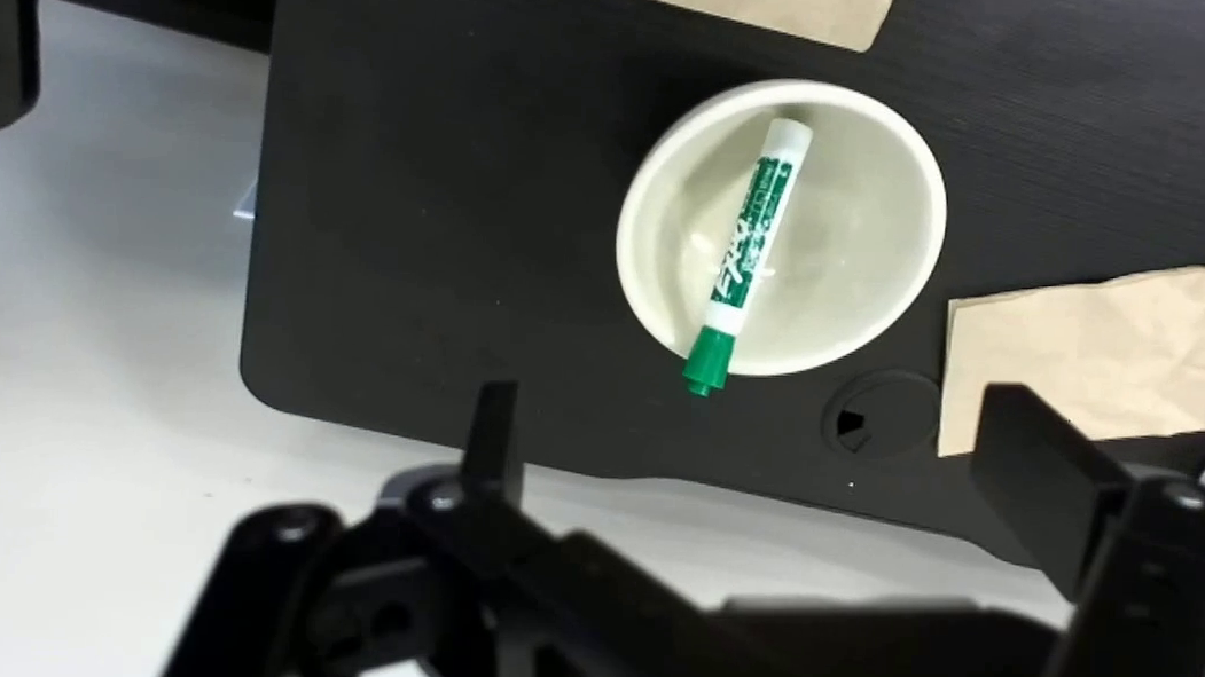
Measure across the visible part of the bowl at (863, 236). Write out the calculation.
True span ~ 12.3 cm
Edges: (633, 179), (927, 277)
Apparent span = sqrt((927 - 633)**2 + (277 - 179)**2) = 310 px
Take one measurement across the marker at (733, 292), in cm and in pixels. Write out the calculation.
True span ~ 11.7 cm
Edges: (697, 394), (794, 121)
Apparent span = sqrt((794 - 697)**2 + (394 - 121)**2) = 290 px
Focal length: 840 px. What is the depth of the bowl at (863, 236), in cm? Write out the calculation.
Distance = focal length * true span / apparent span = 840 * 12.3 / 310 = 33.3 cm
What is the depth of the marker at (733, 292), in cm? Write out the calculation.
Distance = focal length * true span / apparent span = 840 * 11.7 / 290 = 33.9 cm
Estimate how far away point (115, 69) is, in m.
0.793
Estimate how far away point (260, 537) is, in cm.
10.4
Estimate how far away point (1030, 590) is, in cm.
60.7
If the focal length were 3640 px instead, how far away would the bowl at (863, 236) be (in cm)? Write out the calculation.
Distance = focal length * true span / apparent span = 3640 * 12.3 / 310 = 144.4 cm
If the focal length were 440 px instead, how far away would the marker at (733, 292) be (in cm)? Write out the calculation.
Distance = focal length * true span / apparent span = 440 * 11.7 / 290 = 17.8 cm
